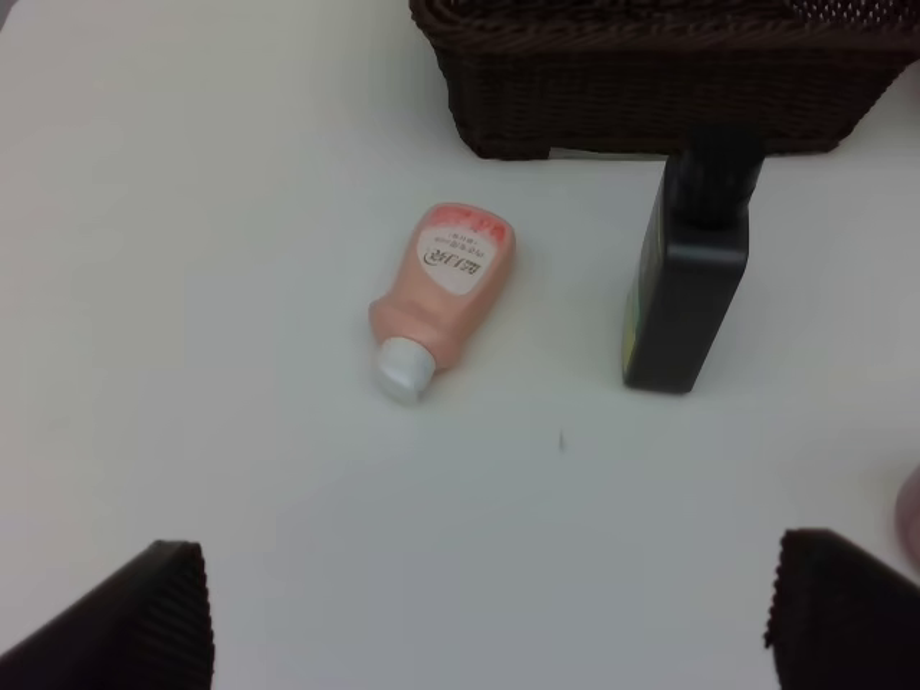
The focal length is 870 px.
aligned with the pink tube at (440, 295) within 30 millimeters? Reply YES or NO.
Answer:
NO
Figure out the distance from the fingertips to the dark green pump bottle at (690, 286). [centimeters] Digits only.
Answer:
25.6
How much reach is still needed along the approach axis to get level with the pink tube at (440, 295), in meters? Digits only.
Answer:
0.302
